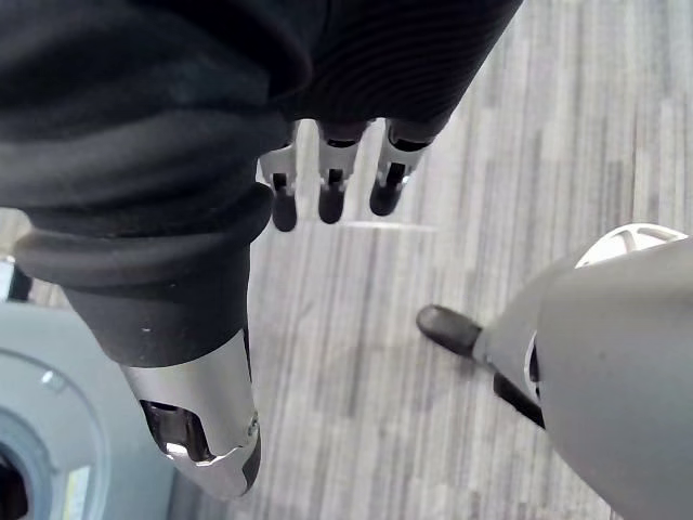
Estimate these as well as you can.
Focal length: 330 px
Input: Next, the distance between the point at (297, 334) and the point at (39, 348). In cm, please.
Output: I'd say 40 centimetres.
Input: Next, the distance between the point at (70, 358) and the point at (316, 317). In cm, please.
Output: I'd say 39 centimetres.
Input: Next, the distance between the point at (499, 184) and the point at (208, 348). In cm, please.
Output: I'd say 69 centimetres.
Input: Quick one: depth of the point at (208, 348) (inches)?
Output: 3 inches, roughly.
